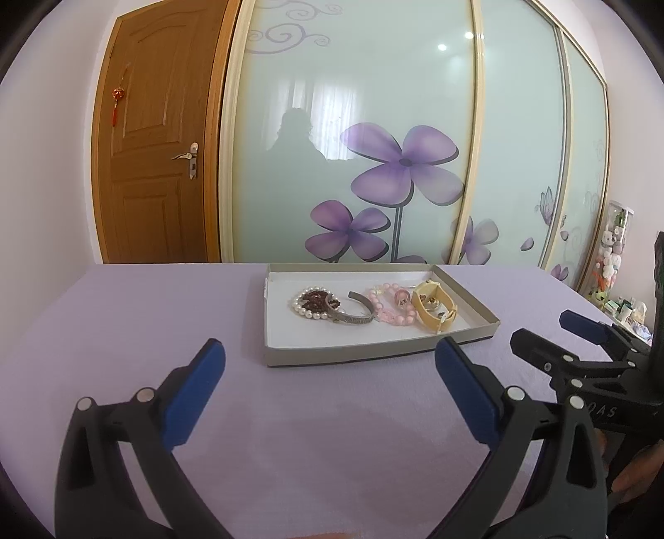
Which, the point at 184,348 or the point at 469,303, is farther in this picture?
the point at 469,303

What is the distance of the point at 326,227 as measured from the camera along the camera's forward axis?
2.589 feet

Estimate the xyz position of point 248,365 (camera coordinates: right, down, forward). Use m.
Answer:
(-0.082, 0.094, 0.231)

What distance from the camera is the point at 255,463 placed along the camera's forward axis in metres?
0.139

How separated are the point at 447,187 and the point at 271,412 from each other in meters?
0.877

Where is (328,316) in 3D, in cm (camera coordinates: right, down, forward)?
(-0.3, 5.8, 31.7)

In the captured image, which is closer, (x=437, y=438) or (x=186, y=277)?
(x=437, y=438)

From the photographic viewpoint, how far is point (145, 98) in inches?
32.70

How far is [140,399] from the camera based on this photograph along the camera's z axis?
58 mm

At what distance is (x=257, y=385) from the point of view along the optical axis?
20.9cm

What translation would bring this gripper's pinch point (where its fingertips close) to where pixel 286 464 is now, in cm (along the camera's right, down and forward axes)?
(-3.2, 10.5, 1.2)

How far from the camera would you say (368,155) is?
2.340 feet

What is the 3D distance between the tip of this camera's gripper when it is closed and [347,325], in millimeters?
180

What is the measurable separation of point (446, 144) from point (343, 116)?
369 mm

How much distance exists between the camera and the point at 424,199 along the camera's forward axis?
81.1 centimetres

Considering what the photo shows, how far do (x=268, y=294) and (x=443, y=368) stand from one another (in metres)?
0.279

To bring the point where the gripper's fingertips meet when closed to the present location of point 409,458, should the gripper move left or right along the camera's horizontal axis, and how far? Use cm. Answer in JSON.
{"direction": "right", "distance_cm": 6.1}

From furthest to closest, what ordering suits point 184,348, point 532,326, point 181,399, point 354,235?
point 354,235
point 532,326
point 184,348
point 181,399

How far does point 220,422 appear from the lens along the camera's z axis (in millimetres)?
166

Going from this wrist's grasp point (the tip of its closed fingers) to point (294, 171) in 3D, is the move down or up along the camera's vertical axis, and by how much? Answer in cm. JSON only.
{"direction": "up", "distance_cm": 32.3}

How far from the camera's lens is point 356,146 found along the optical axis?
2.275 ft

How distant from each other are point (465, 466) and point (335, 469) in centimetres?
10.5

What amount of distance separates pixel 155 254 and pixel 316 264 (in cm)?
127.3

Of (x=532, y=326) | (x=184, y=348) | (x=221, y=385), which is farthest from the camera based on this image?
(x=532, y=326)

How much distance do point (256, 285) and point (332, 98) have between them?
58.4cm

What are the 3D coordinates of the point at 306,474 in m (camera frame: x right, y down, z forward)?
(-0.018, 0.144, 0.137)
